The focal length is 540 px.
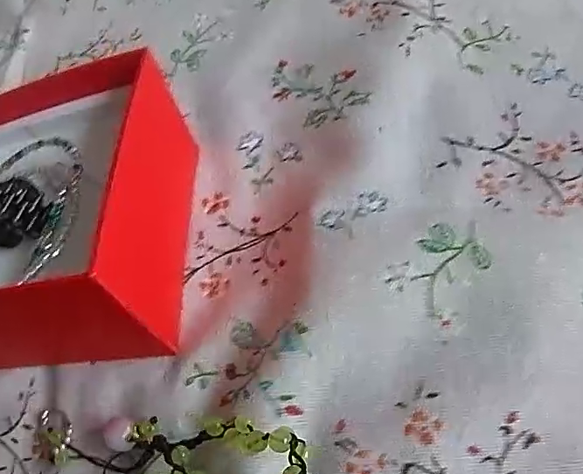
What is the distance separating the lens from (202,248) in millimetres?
197

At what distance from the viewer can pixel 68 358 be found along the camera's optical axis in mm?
176

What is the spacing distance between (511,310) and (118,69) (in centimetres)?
15.5

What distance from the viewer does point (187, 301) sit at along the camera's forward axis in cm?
18.6

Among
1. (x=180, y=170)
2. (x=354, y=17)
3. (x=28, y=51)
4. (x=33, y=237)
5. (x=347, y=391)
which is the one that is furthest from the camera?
(x=28, y=51)

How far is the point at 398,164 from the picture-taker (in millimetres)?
188

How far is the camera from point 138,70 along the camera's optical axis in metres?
0.170

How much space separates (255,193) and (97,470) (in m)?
0.114

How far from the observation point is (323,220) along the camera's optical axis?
18.0 centimetres

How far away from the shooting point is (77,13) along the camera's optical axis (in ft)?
0.967

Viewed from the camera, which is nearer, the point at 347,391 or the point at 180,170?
the point at 347,391

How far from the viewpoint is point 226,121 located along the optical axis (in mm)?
225

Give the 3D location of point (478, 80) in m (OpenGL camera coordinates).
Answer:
(0.073, 0.066, -0.204)

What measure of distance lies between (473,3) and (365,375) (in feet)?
0.592

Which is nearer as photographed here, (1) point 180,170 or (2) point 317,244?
(2) point 317,244

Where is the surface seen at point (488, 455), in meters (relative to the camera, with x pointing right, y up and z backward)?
(0.055, -0.058, -0.132)

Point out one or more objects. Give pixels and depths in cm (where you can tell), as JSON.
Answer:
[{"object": "red box", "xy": [151, 217], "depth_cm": 16.7}, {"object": "green beaded bracelet", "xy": [212, 454]}, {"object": "small ring charm", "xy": [54, 428]}, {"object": "bedsheet", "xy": [570, 181], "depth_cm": 17.2}]

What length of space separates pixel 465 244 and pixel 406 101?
68mm
